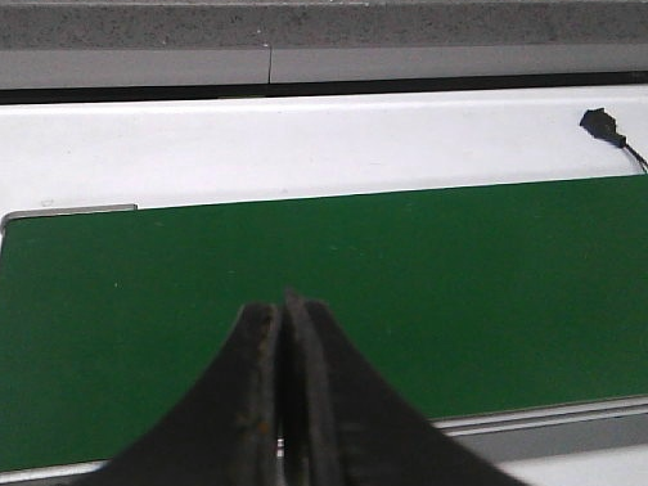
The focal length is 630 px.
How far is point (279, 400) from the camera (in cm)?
10.4
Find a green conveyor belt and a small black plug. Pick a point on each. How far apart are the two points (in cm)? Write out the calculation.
Green conveyor belt: at (502, 297), depth ≈ 35.6 cm
Small black plug: at (595, 121), depth ≈ 55.9 cm
Difference across the image ≈ 19.7 cm
Depth difference = 55.9 - 35.6 = 20.3 cm
Distance = sqrt(difference across the image^2 + depth difference^2) = sqrt(19.7^2 + 20.3^2) = 28.3 cm
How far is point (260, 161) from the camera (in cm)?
51.7
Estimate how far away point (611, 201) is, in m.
0.411
